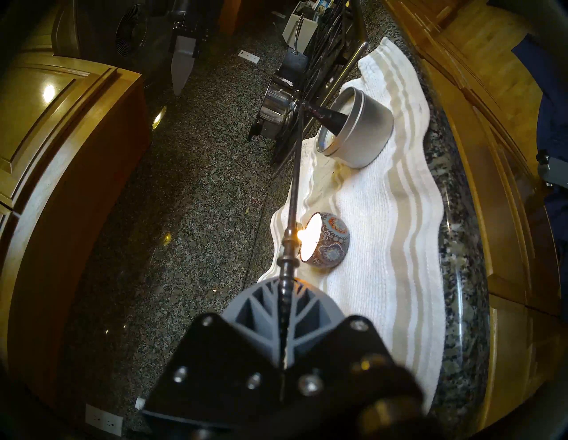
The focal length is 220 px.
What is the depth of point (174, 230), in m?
0.649
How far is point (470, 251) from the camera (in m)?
0.126
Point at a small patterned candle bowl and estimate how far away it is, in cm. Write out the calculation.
Position in the image: (324, 239)
Edge pixels: (323, 212), (323, 268)
Apparent size = 268 − 212 = 56 px
True size ≈ 5.8 cm
Distance from the camera = focal length × true size ÷ apparent size = 220 × 5.8 ÷ 56 = 22.8 cm
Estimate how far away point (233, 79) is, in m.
0.977
